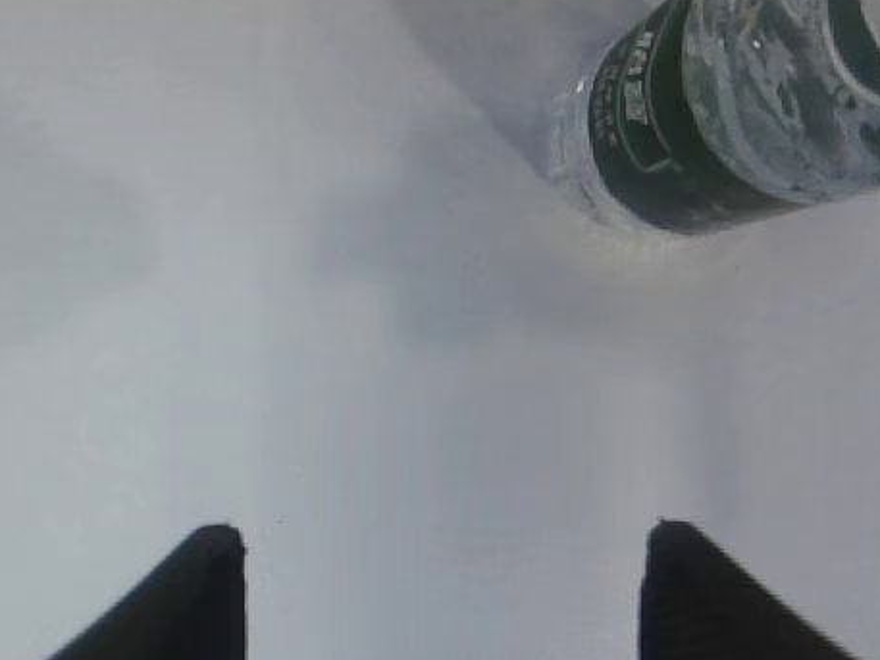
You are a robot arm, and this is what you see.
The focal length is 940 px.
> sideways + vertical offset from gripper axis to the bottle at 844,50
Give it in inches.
2.7 in to the right and 2.4 in up to line up with the bottle at 844,50.
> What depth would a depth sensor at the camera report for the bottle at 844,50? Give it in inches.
Looks like 6.4 in.
